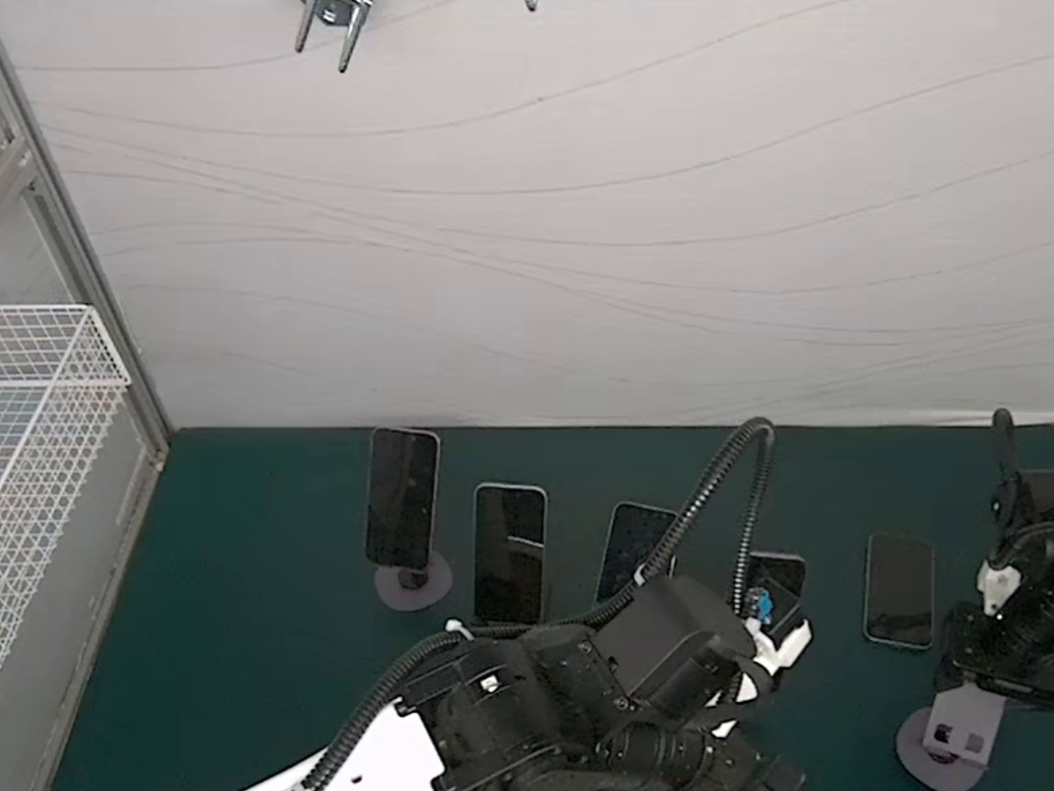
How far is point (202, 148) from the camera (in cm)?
98.8
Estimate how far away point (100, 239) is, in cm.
105.4
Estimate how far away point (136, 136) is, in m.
0.97
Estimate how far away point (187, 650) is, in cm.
103.4
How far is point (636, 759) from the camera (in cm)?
52.0
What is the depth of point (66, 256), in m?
1.03
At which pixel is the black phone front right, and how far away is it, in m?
(901, 572), 1.103 m
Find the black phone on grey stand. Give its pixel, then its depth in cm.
(645, 530), 97.4 cm
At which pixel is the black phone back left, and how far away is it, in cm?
(405, 534), 102.8 cm
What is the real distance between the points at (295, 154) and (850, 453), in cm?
72.7
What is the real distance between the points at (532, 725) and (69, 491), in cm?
47.7
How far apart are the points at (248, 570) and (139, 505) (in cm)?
20.8
